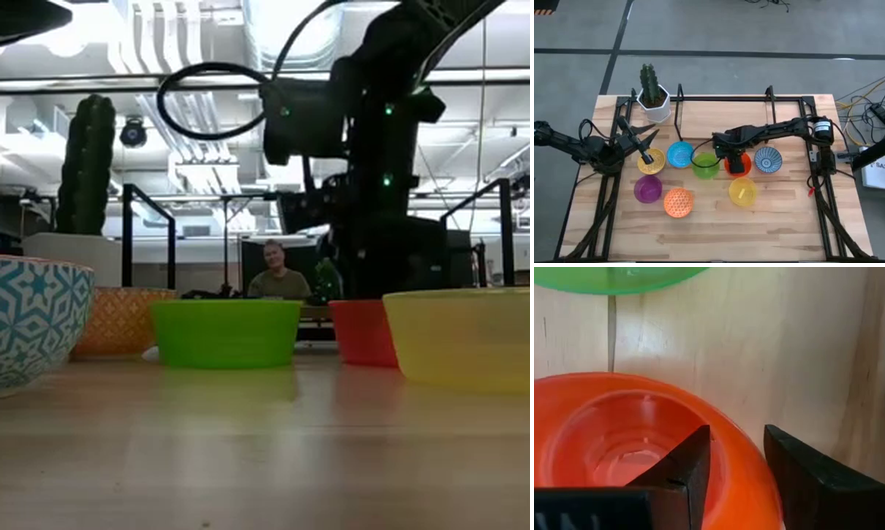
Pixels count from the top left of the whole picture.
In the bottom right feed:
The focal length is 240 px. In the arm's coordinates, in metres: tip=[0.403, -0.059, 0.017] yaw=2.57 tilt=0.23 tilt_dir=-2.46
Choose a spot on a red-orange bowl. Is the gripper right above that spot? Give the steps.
Red-orange bowl: pixel (619, 435)
Where the gripper would land: (742, 440)
Gap right in the picture ≈ -0.058 m
Gap up in the picture ≈ 0.001 m
Picture right, in the arm's axes = (cos(yaw), sin(yaw)) = (cos(2.57), sin(2.57)) = (-0.841, 0.541)
Picture up, in the arm's axes = (-sin(yaw), cos(yaw)) = (-0.541, -0.841)
Move = gap right · picture right + gap up · picture up = -0.058 · (-0.841, 0.541) + 0.001 · (-0.541, -0.841) = (0.048, -0.032) m
Goal = tip + move = (0.403, -0.059) + (0.048, -0.032) = (0.451, -0.091) m
Length of the move = √(0.048² + (-0.032)²) = 0.058 m
Lined up (within 0.02 m)? 0.058 ≥ 0.02, so no
